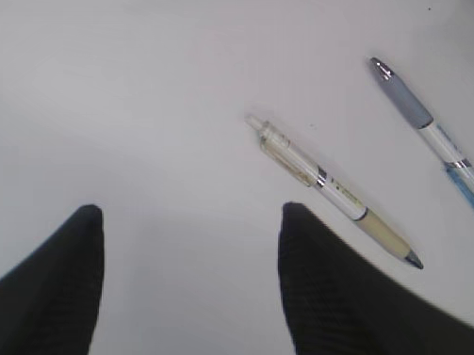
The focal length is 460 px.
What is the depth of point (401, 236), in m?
0.304
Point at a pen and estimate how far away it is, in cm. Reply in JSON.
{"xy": [274, 142], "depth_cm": 28.4}
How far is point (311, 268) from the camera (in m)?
0.094
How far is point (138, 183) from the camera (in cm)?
27.8
